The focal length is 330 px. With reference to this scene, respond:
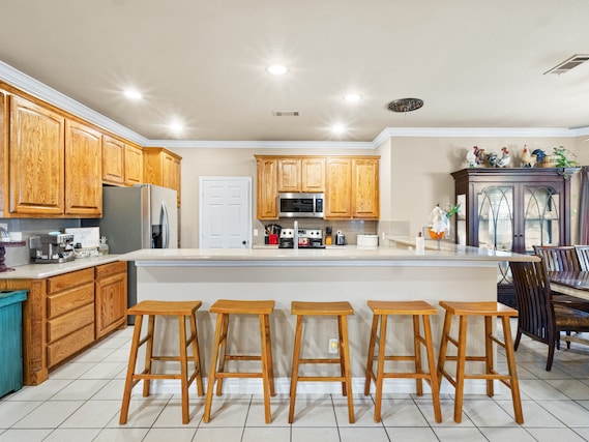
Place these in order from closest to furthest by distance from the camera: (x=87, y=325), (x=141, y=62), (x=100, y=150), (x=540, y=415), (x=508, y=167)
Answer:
(x=540, y=415), (x=141, y=62), (x=87, y=325), (x=100, y=150), (x=508, y=167)

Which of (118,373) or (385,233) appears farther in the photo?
(385,233)

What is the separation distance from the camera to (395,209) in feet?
15.3

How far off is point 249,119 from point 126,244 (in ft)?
7.08

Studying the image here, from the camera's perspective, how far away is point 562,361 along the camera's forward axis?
2.99m

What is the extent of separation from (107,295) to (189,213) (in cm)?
211

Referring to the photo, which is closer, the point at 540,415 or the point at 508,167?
the point at 540,415

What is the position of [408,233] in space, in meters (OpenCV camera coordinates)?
(1.63, 0.18, 4.67)

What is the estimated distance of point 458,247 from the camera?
9.30 ft

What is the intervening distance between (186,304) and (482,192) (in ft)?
12.8

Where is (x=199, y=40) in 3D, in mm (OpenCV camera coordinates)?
(-683, -1295, 2362)

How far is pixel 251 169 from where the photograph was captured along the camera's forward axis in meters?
5.45

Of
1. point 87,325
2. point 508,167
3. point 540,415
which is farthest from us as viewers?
point 508,167

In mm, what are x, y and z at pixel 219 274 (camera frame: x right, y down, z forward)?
(-564, 408, 2491)

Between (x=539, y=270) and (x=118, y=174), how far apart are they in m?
4.68

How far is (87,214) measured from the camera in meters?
3.61

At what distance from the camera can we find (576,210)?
459 cm

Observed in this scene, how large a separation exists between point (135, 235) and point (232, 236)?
172 centimetres

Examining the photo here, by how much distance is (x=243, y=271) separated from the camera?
249cm

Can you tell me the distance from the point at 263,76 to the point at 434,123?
8.44 ft

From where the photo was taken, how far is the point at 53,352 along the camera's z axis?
9.04ft

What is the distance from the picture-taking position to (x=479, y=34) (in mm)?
2268
